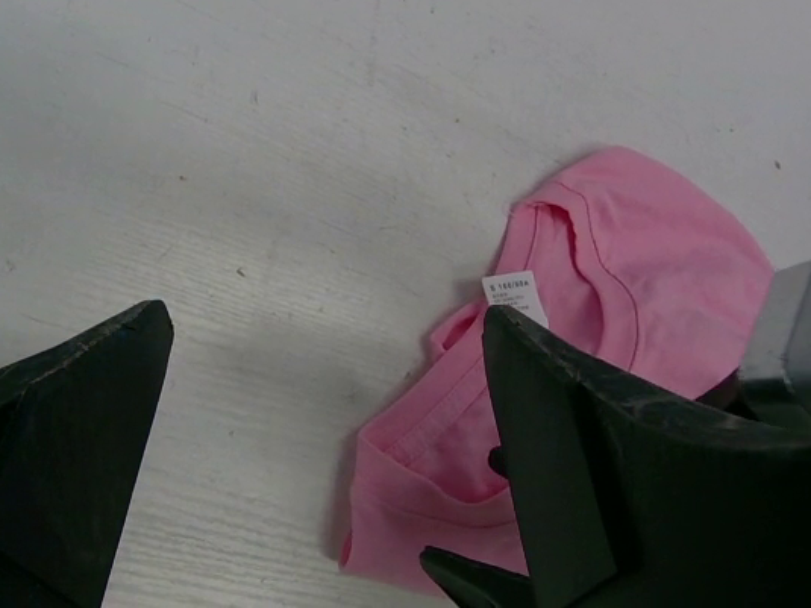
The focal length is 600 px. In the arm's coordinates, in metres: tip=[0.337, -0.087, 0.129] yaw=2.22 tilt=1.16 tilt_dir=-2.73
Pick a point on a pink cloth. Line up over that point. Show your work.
Pink cloth: pixel (654, 281)
Spot straight below the gripper: (209, 341)
Gap right in the image ≈ 0.258 m
Gap up in the image ≈ 0.040 m
Image right, in the arm's axes = (cos(yaw), sin(yaw)) = (cos(2.22), sin(2.22)) = (-0.605, 0.797)
Image up, in the arm's axes = (-sin(yaw), cos(yaw)) = (-0.797, -0.605)
Move = gap right × image right + gap up × image up = 0.258 × (-0.605, 0.797) + 0.040 × (-0.797, -0.605) = (-0.188, 0.181) m
Goal = tip + move = (0.337, -0.087) + (-0.188, 0.181) = (0.149, 0.094) m
Length of the move = √((-0.188)² + 0.181²) = 0.261 m
Already lined up (within 0.02 m)? 0.261 ≥ 0.02, so no
